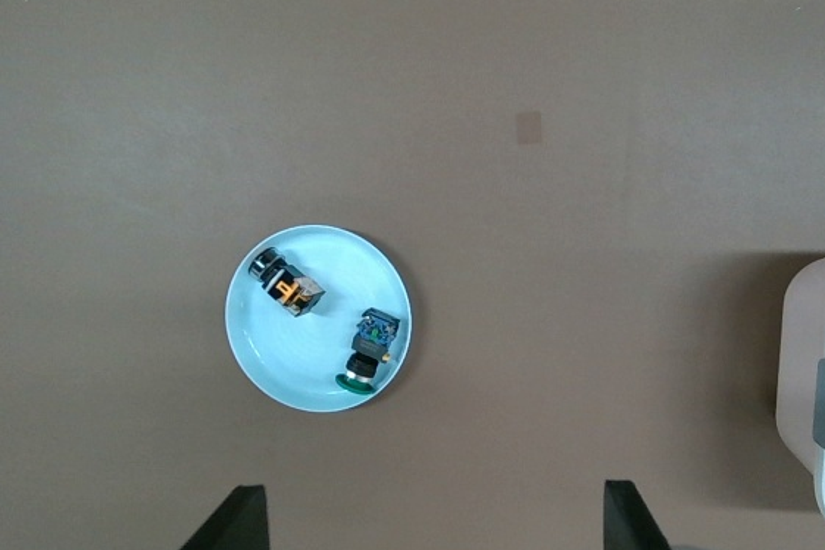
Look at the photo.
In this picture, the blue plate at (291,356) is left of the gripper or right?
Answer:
left
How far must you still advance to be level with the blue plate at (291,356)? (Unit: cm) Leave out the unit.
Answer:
40.7
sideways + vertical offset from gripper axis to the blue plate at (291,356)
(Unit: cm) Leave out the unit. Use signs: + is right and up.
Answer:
(-17.5, -5.3)
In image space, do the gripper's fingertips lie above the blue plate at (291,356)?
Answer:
no
